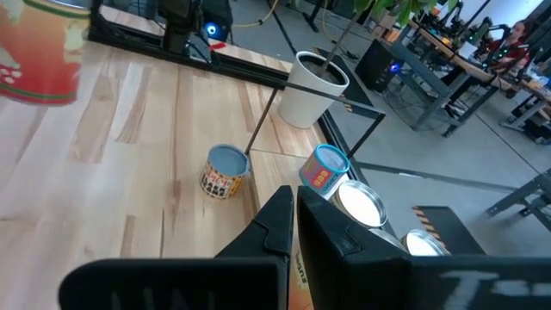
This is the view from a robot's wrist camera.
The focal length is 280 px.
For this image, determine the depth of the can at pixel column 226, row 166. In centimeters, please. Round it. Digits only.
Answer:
41
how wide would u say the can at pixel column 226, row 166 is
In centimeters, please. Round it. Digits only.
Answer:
6
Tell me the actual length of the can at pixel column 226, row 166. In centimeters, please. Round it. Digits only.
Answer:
8
